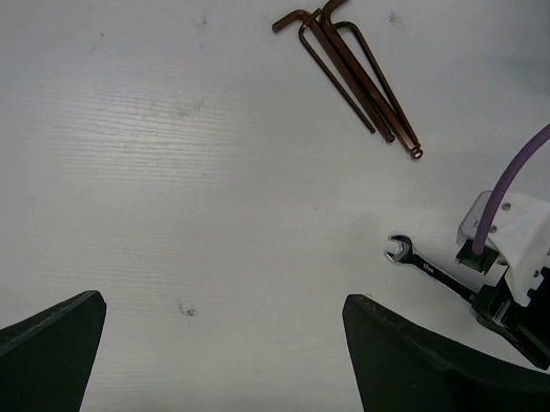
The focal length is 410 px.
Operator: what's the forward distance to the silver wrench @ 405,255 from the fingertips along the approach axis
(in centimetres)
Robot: 17.7
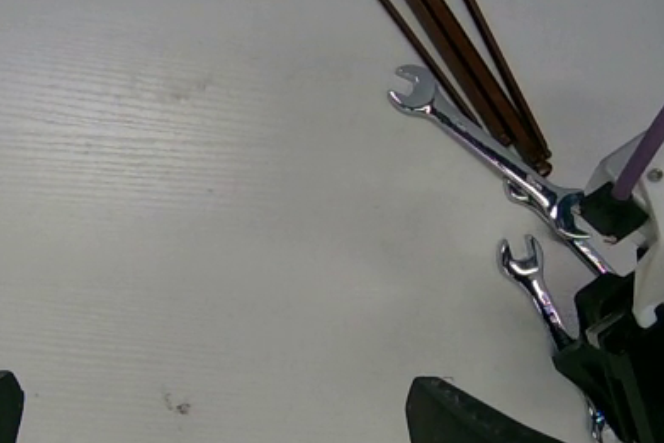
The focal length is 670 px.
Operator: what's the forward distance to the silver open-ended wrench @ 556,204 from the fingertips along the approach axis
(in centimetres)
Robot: 23.2
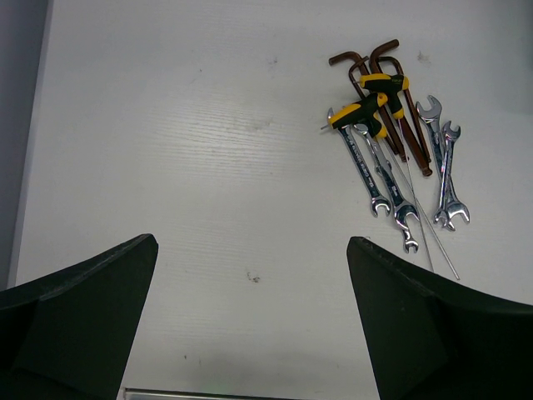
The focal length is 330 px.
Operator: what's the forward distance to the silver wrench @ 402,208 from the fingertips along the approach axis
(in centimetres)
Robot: 16.7
